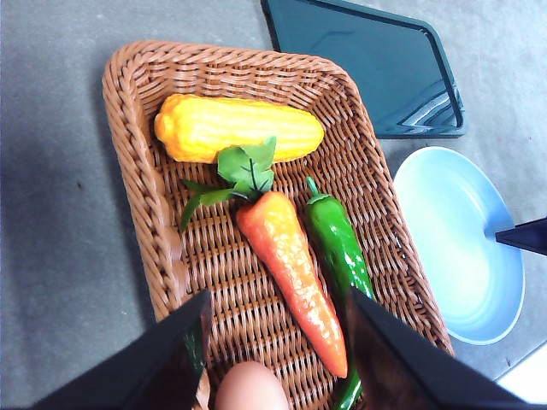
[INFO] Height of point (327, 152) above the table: 1 inch
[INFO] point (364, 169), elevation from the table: 2 inches
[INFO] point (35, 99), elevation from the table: 0 inches
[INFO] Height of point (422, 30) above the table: 0 inches
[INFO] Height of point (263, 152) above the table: 2 inches
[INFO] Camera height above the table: 11 inches
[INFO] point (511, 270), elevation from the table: 1 inch
